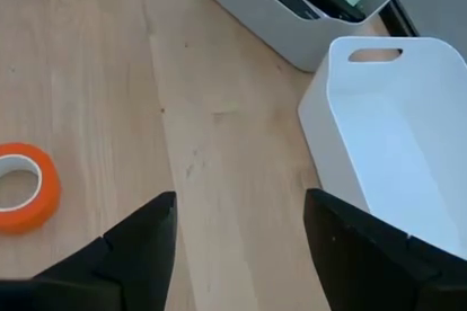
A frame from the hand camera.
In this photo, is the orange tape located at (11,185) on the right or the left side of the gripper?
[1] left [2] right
1
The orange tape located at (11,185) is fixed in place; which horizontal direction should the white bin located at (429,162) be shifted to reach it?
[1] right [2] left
2
